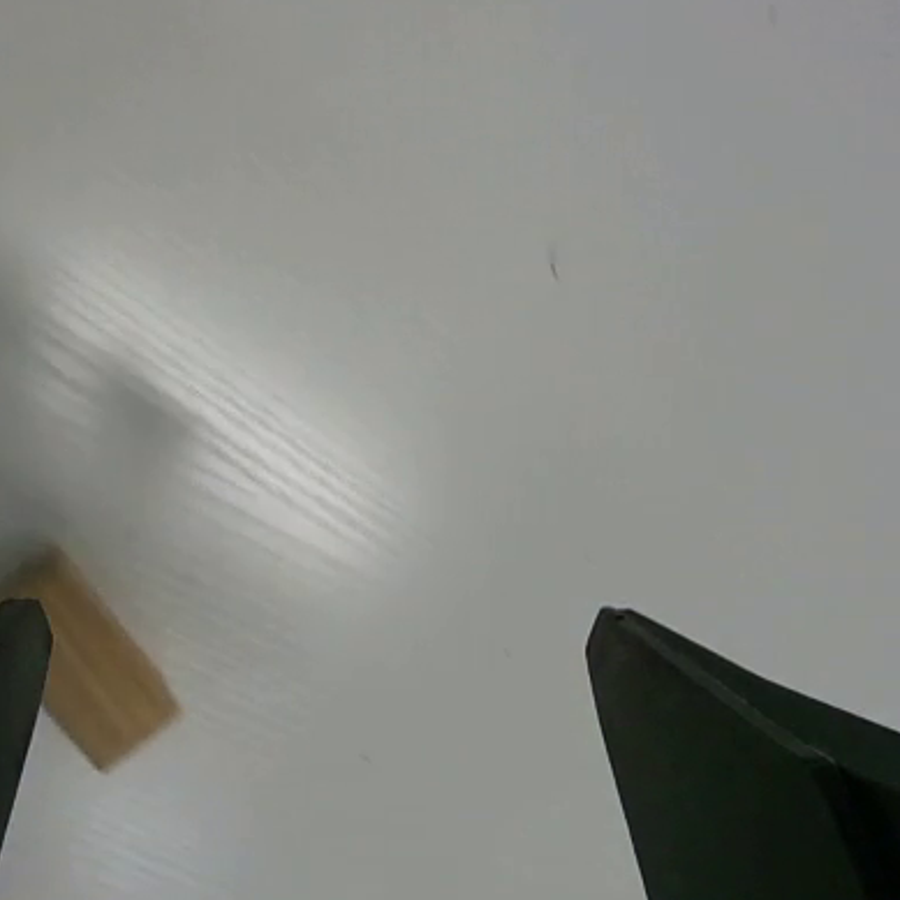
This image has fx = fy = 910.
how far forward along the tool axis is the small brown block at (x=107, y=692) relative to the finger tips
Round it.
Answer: Looking down the gripper's axis, the fingertips are behind the small brown block at (x=107, y=692) by 2 in.
